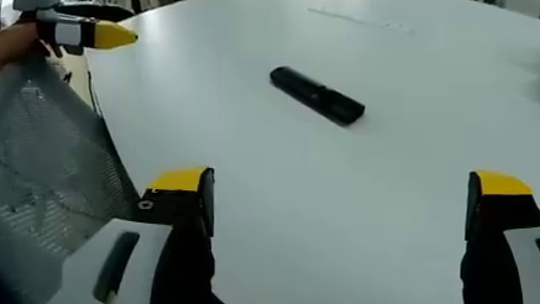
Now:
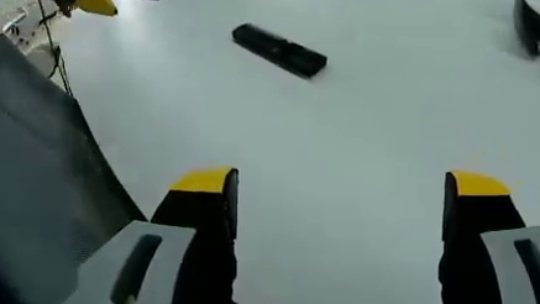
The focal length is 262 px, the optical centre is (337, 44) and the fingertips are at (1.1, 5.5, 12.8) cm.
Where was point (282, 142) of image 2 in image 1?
[320, 187]
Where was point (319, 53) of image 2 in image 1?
[357, 102]
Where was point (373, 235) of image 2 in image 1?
[404, 274]
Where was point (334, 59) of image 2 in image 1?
[371, 108]
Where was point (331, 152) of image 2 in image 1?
[368, 198]
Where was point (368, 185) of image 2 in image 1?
[402, 229]
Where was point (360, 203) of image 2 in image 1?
[393, 245]
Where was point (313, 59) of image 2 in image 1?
[351, 108]
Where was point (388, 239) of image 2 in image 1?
[418, 277]
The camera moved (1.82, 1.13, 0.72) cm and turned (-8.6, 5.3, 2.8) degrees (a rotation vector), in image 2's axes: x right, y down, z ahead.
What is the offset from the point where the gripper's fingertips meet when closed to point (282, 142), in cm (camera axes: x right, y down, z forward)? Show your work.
Same point in image 1: (320, 187)
Lens distortion: too large to triangulate
Depth ~ 21.6 cm
Right of the camera ~ -4.9 cm
Down from the camera ~ 8.7 cm
From the fingertips = (right, down, depth) - fingertips = (-4.9, 8.7, 21.6) - (1.1, 5.5, 12.8) = (-6.0, 3.2, 8.8) cm
If I closed now, would that point be between the fingertips? no
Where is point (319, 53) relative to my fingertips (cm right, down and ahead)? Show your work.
Same point in image 1: (357, 102)
Lens distortion: small
Corrected for the turn = (357, 102) rotated by (8.6, -5.3, -2.8) degrees = (334, 61)
Shift in x = 334 - 319 = 15 px
Pixels from centre = 334 - 337 = -3 px
Depth = (focal length * move right - pixels from centre * move ahead) / shift = (262 * 1.82 - (-3) * 0.72) / 15 = (476.84 - (-2.16)) / 15 = 479 / 15 = 31.9 cm
Right of the camera = (x - centre x) * depth / focal length = (319 - 337) * 31.9 / 262 = -2.2 cm
Down from the camera = (y - centre y) * depth / focal length = (53 - 44) * 31.9 / 262 = 1.1 cm
From the fingertips = (right, down, depth) - fingertips = (-2.2, 1.1, 31.9) - (1.1, 5.5, 12.8) = (-3.3, -4.4, 19.1) cm
If I closed now, would that point be between the fingertips? no
